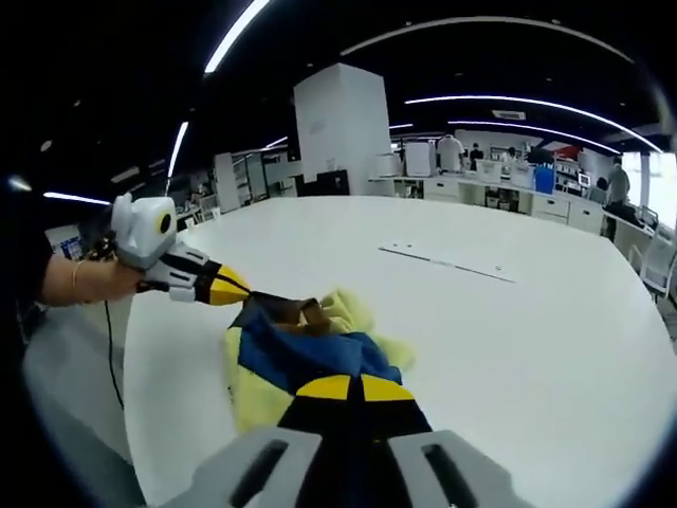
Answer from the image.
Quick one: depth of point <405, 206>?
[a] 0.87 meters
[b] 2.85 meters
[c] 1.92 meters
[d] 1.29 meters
a
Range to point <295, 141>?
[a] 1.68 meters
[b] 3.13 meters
b
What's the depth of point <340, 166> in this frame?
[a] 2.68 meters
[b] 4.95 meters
a
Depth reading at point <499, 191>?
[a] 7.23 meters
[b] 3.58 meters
b
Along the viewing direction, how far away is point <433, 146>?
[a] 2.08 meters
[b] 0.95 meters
a
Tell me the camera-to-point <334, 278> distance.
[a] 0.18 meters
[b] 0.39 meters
b
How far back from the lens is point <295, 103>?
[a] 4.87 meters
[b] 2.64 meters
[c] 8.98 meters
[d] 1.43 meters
b
